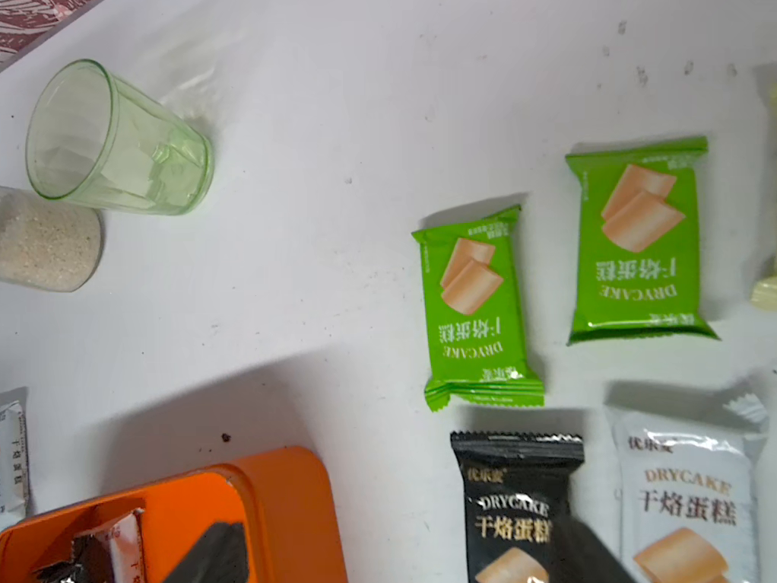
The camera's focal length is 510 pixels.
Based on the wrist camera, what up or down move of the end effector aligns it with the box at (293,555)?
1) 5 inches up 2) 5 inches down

2

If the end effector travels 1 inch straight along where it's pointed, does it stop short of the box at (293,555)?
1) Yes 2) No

1

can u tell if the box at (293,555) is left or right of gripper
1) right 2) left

2

